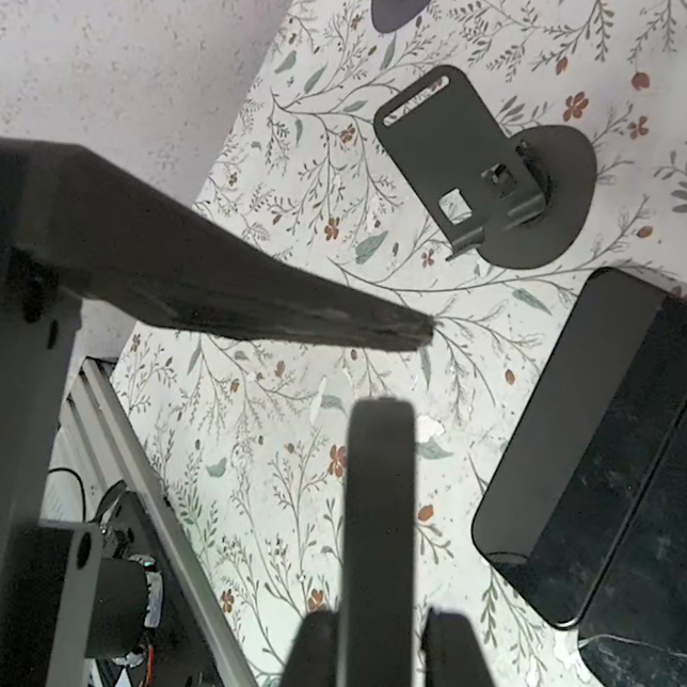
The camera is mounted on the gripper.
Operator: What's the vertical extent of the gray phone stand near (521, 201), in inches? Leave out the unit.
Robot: 3.8
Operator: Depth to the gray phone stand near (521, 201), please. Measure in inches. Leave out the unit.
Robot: 14.1
